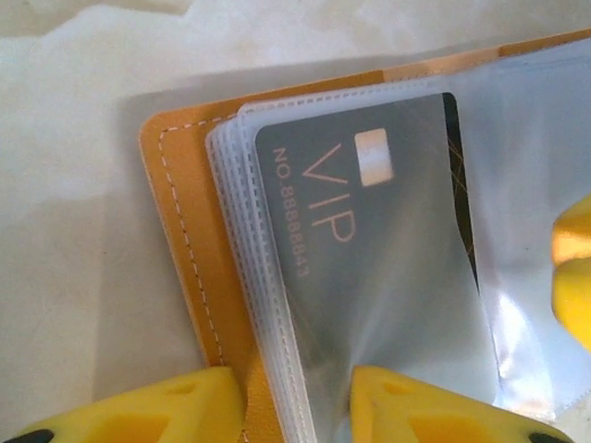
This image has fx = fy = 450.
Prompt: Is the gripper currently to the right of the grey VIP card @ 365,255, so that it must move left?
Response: No.

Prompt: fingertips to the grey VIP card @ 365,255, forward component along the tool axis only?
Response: About 0.011 m.

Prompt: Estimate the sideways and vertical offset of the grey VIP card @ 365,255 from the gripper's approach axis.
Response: Right by 0.016 m and up by 0.026 m.

